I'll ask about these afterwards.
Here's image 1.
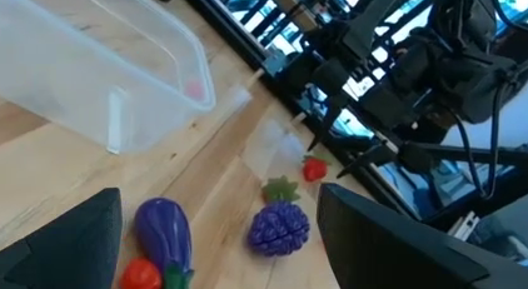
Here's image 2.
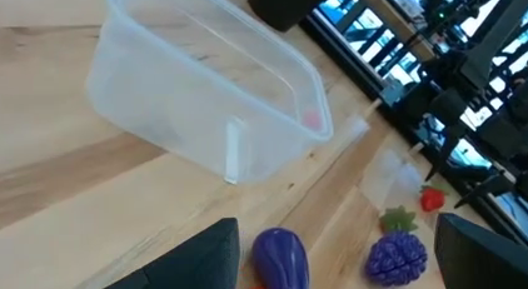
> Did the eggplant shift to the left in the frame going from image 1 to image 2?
no
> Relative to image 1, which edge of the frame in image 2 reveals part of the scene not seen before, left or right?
left
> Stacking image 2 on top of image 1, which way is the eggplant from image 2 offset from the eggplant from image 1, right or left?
right
